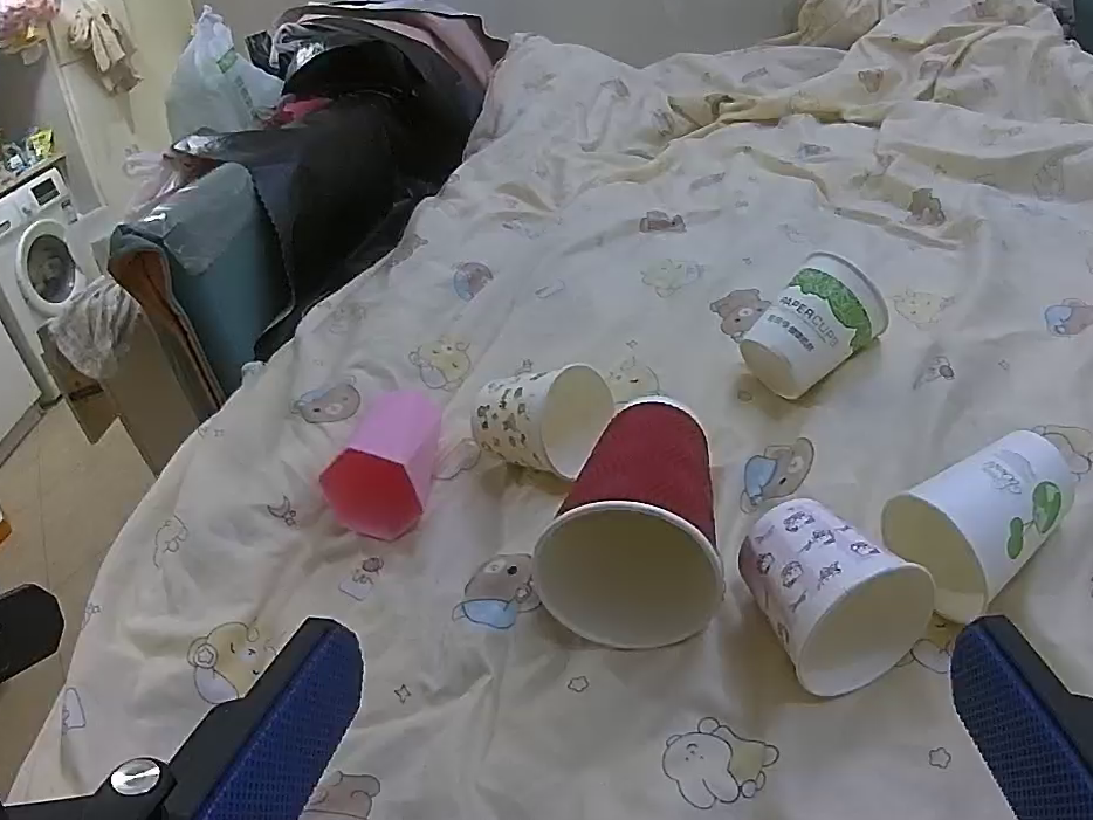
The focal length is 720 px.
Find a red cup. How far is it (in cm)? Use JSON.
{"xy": [629, 567], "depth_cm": 32.3}
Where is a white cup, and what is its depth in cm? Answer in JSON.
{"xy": [844, 604], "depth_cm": 26.7}
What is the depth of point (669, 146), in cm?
103.0
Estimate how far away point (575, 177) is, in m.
0.85
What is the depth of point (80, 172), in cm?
213.7
